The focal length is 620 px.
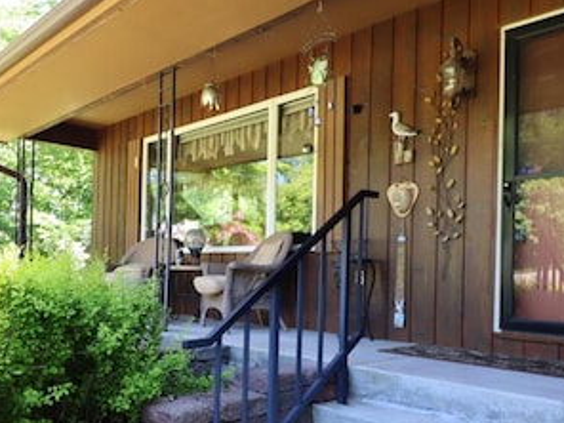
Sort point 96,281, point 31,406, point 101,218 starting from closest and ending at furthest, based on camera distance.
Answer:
point 31,406 < point 96,281 < point 101,218

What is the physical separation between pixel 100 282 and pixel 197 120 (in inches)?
135

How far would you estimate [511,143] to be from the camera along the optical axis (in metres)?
3.62

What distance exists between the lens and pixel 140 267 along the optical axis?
5.28 m

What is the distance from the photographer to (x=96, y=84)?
4591mm

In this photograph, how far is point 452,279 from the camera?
12.4 feet

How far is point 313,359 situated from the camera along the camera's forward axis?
318 centimetres

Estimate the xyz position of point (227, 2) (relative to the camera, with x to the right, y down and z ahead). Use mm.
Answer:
(-290, -1064, 3272)

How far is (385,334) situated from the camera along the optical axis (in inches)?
161

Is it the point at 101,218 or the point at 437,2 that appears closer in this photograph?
the point at 437,2

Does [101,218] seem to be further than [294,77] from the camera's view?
Yes

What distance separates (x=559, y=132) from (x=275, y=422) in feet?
7.27

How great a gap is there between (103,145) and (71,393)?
522cm

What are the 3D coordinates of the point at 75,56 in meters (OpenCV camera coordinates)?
(-1.34, -0.99, 3.99)

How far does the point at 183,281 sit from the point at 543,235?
3321 mm

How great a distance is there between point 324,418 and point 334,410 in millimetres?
60

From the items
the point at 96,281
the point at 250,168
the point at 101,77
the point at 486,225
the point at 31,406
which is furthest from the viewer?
the point at 250,168

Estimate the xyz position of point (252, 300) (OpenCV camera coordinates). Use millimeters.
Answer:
(-118, 346, 2359)

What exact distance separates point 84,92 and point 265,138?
4.86 feet

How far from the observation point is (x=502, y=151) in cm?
363

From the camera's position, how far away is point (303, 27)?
4.47 meters

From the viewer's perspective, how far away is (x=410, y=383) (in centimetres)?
266

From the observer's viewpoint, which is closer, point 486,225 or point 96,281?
point 96,281
